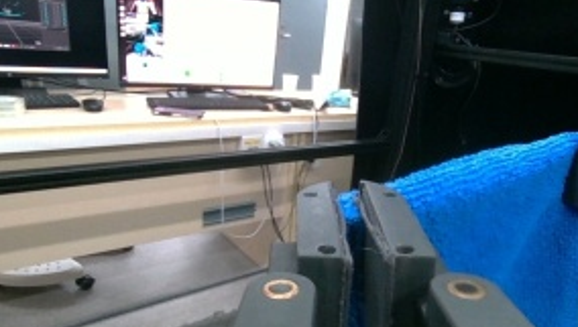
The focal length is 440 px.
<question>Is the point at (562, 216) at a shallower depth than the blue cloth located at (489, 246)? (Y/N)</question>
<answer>N.</answer>
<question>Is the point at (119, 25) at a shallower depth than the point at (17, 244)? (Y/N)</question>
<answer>N.</answer>
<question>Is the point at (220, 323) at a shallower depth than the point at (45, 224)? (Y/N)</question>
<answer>N.</answer>
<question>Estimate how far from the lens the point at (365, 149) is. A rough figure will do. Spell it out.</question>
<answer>One hundred forty-four centimetres.</answer>
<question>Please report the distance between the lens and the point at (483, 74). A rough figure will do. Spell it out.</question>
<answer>One hundred forty-one centimetres.</answer>
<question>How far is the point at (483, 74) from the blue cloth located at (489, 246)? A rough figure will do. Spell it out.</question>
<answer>One hundred forty-two centimetres.</answer>
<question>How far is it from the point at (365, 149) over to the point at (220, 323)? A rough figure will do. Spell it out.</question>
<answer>Eighty-two centimetres.</answer>
